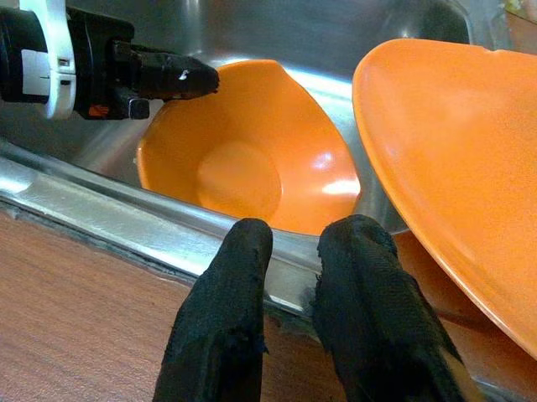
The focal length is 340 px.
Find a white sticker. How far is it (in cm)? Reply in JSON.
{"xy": [36, 70], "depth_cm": 17.5}
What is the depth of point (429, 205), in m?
0.13
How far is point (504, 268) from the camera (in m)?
0.12
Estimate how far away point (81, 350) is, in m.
0.11
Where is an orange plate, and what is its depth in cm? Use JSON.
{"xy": [250, 150], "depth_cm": 33.2}
